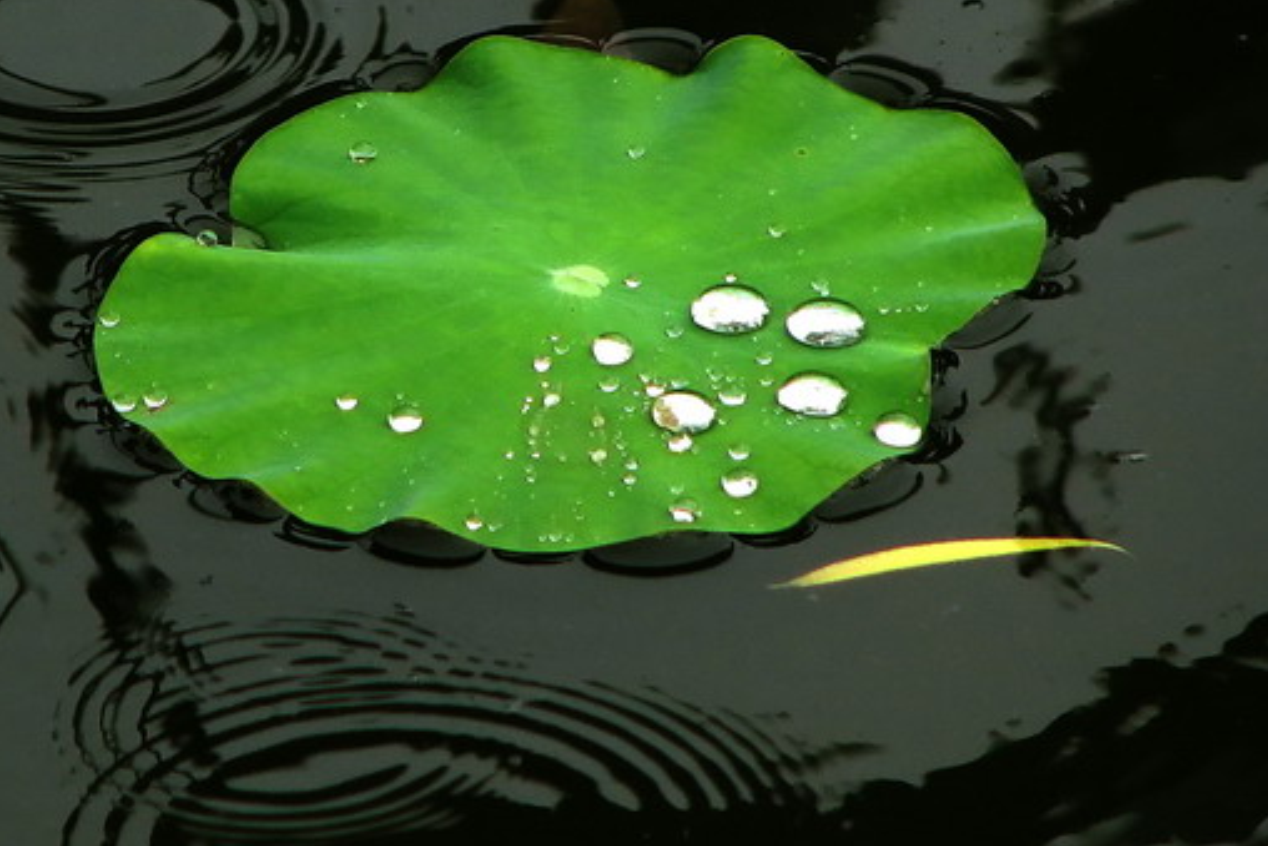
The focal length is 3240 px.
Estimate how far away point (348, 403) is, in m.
0.765
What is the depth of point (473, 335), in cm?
77.6
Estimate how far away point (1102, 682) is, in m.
0.721
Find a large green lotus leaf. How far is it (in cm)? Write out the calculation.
Position in the image: (560, 278)
Edge pixels: (96, 353), (1039, 240)
Size in pixels = sqrt((1039 - 96)^2 + (353 - 240)^2) = 950 px
Real size ≈ 23.1 cm
Distance = focal length * real size / size in pixels = 3240 * 23.1 / 950 = 78.8 cm
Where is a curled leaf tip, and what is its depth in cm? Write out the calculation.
Position in the image: (934, 557)
Edge pixels: (775, 585), (1119, 545)
Size in pixels = sqrt((1119 - 775)^2 + (585 - 545)^2) = 346 px
Real size ≈ 8.0 cm
Distance = focal length * real size / size in pixels = 3240 * 8.0 / 346 = 74.9 cm
